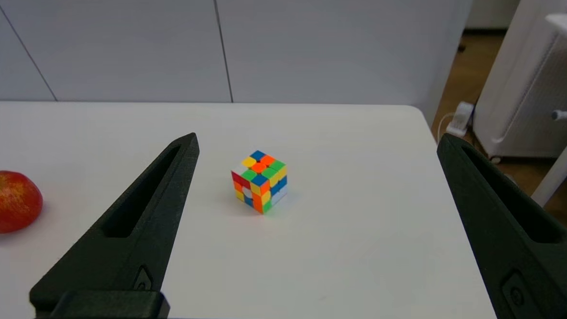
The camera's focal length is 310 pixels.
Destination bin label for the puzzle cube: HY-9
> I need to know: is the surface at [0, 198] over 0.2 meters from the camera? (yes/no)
yes
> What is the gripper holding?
It isn't holding anything.
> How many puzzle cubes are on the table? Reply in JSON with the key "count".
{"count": 1}
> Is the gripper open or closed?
The gripper is open.
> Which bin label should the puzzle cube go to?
Bin HY-9
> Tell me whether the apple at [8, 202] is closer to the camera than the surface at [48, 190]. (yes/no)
yes
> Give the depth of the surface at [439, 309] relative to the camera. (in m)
0.326 meters
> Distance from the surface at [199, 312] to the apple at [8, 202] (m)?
0.292 meters
